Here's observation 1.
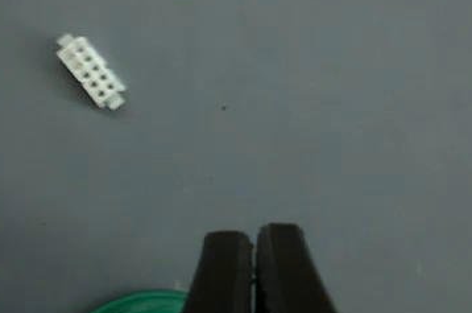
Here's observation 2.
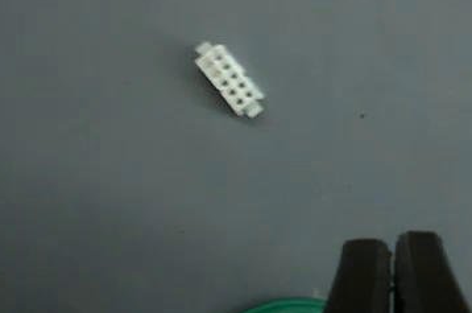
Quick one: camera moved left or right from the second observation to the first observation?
right

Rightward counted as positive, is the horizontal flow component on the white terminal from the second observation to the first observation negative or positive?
negative

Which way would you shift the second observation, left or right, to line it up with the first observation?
left

